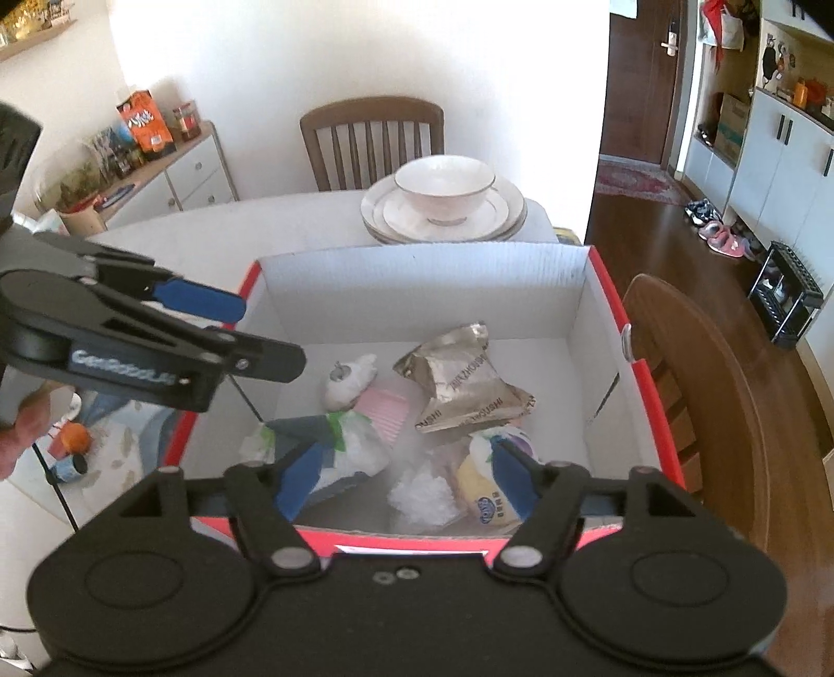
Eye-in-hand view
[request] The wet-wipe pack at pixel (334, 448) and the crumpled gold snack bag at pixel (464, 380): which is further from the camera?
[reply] the crumpled gold snack bag
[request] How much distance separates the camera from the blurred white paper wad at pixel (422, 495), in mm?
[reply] 271 millimeters
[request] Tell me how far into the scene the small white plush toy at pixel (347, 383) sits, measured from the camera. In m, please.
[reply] 0.308 meters
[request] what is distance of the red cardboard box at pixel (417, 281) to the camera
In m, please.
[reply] 0.316 meters
